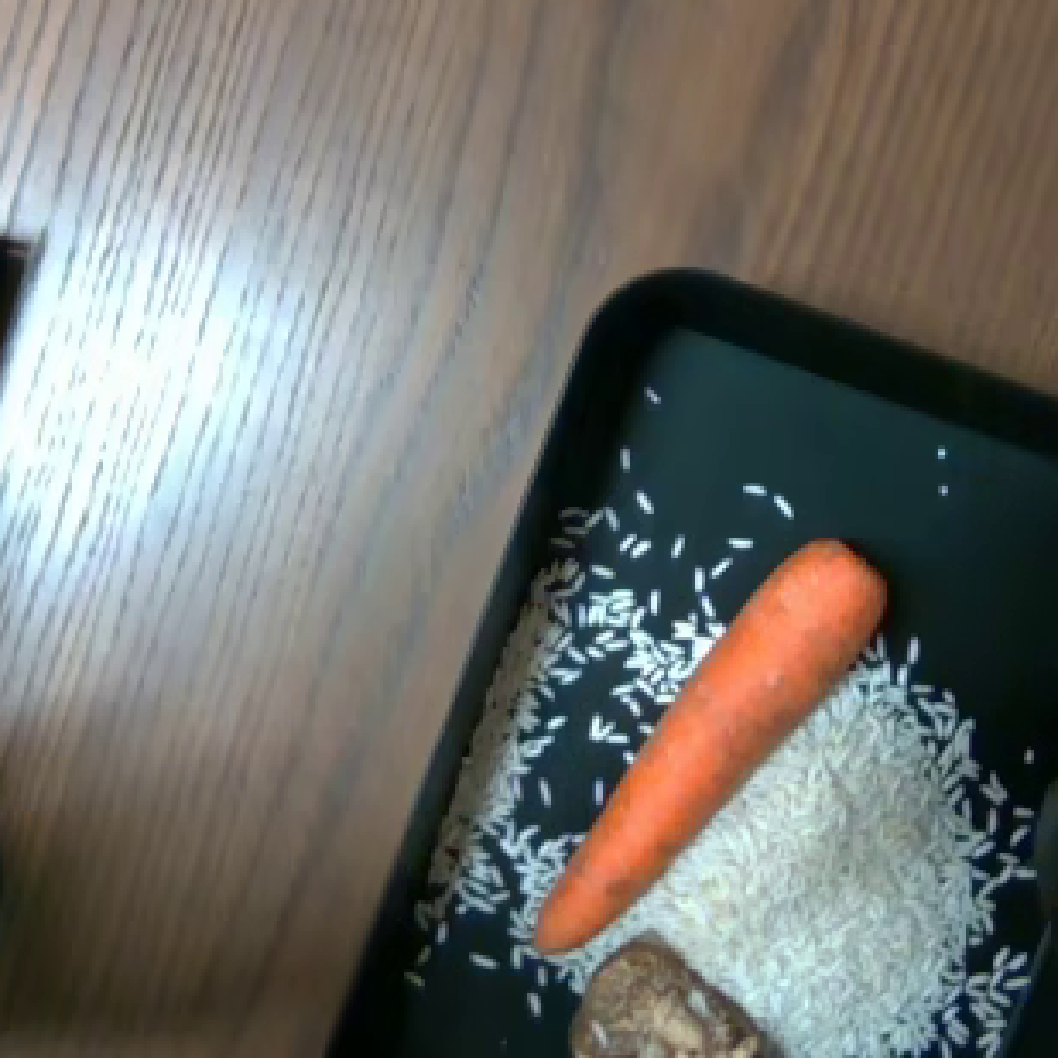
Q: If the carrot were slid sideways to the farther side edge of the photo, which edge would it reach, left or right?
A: Left
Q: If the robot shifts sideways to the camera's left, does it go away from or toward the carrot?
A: Away from
